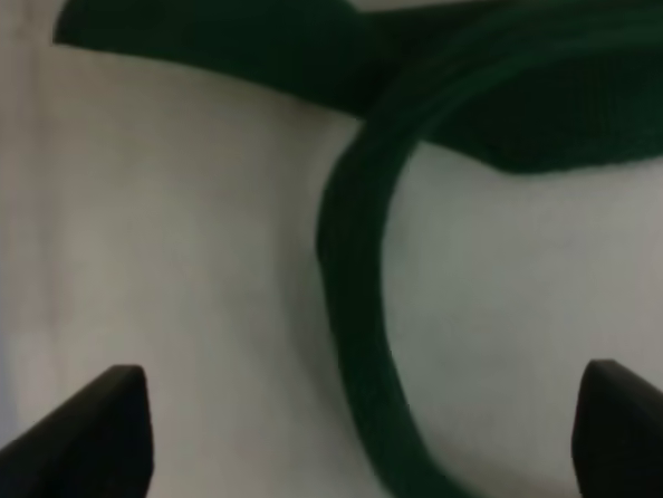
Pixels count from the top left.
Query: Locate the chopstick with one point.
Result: Chopstick not visible
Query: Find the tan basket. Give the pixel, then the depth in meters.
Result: Not in this picture
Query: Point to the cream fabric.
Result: (x=183, y=231)
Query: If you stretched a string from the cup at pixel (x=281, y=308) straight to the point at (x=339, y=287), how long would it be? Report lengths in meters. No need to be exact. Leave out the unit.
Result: Not in view
